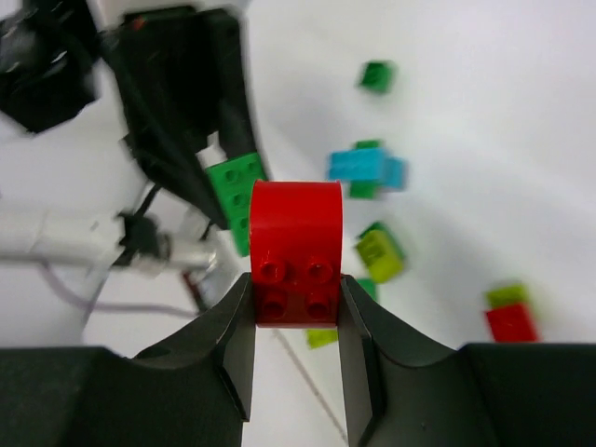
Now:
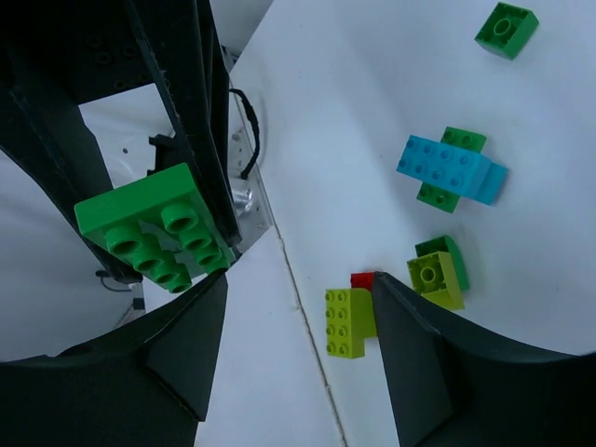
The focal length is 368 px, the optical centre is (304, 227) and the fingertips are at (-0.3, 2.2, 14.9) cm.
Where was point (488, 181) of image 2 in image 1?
[393, 170]
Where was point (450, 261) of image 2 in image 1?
[384, 237]
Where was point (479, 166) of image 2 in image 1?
[381, 156]
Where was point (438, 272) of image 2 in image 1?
[377, 247]
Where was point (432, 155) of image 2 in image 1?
[349, 159]
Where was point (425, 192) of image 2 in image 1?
[352, 189]
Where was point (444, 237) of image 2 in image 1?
[377, 223]
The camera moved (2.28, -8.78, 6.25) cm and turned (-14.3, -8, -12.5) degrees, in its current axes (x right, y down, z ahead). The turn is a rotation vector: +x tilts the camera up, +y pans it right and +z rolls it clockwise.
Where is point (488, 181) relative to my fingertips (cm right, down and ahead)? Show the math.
Match in image 1: (393, 170)
Lens distortion: small
With the camera's turn undone = (393, 170) rotated by (14.3, 8, 12.5) degrees = (480, 95)
Parallax in y = 95 - 181 = -86 px
Pixels from centre = 95 - 227 = -132 px
Depth = (focal length * move down - pixels from centre * move ahead) / parallax = (368 * (-8.78) - (-132) * 6.25) / (-86) = (-3231.04 - (-825)) / (-86) = -2406.04 / (-86) = 28.0 cm
Right of the camera ~ 14.2 cm
Down from the camera ~ -3.6 cm
Offset = (right, down, depth) - fingertips = (14.2, -3.6, 28.0) - (-0.3, 2.2, 14.9) = (14.5, -5.8, 13.1) cm
Would closing now pinch that exact spot? no
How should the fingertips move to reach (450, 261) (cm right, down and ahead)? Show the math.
Match in image 1: (384, 237)
Lens distortion: small
With the camera's turn undone = (384, 237) rotated by (14.3, 8, 12.5) degrees = (448, 167)
Parallax in y = 167 - 261 = -94 px
Pixels from centre = 167 - 227 = -60 px
Depth = (focal length * move down - pixels from centre * move ahead) / parallax = (368 * (-8.78) - (-60) * 6.25) / (-94) = (-3231.04 - (-375)) / (-94) = -2856.04 / (-94) = 30.4 cm
Right of the camera = (x - centre x) * depth / focal length = (450 - 304) * 30.4 / 368 = 12.1 cm
Down from the camera = (y - centre y) * depth / focal length = (261 - 227) * 30.4 / 368 = 2.8 cm
Offset = (right, down, depth) - fingertips = (12.1, 2.8, 30.4) - (-0.3, 2.2, 14.9) = (12.4, 0.6, 15.5) cm
Would closing now pinch that exact spot? no
